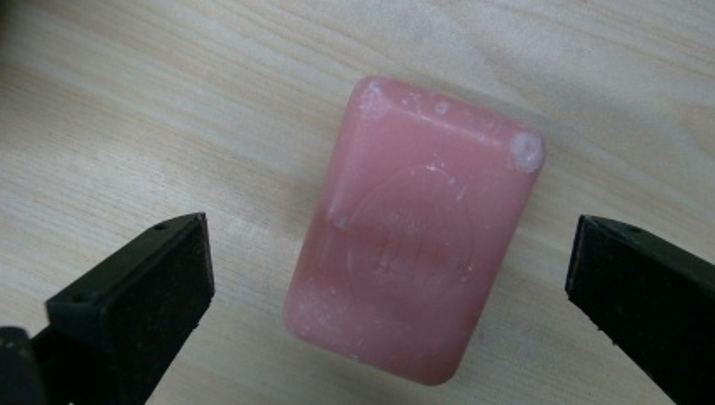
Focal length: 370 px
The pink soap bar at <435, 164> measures 5 cm across.
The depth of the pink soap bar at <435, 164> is 9 cm.
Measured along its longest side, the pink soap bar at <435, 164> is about 7 cm.
